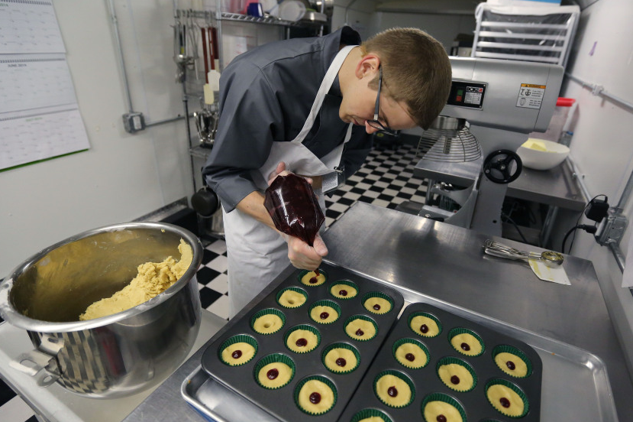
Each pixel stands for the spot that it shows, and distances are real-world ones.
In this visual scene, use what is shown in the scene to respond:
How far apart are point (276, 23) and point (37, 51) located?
1.89m

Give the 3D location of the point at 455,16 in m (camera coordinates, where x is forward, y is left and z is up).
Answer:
(6.00, -2.57, 3.59)

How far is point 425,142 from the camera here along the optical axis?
217 cm

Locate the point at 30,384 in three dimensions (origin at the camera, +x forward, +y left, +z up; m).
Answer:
(0.91, 0.71, -0.43)

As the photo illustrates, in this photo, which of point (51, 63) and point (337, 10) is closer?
point (51, 63)

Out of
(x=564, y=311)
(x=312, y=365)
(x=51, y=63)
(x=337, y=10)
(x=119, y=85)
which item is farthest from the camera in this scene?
(x=337, y=10)

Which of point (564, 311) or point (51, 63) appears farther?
point (51, 63)

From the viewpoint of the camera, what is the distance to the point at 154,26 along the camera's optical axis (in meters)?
2.65

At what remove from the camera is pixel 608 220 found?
49.2 inches

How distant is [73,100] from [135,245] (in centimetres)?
179

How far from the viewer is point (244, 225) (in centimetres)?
149

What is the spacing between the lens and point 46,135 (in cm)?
221

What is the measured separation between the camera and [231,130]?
3.94 ft

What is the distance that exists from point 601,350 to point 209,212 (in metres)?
2.75

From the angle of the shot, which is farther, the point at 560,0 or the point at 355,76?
the point at 560,0

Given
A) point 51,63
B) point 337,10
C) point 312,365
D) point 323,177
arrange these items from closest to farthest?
point 312,365 < point 323,177 < point 51,63 < point 337,10

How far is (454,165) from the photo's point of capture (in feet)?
6.91

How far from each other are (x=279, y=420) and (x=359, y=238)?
0.79 m

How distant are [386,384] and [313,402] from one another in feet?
0.58

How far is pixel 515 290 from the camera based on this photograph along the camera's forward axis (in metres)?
1.13

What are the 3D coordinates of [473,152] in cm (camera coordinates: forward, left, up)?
(163, -78, 29)

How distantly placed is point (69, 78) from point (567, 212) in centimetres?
335

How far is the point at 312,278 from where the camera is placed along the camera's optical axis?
3.63 ft
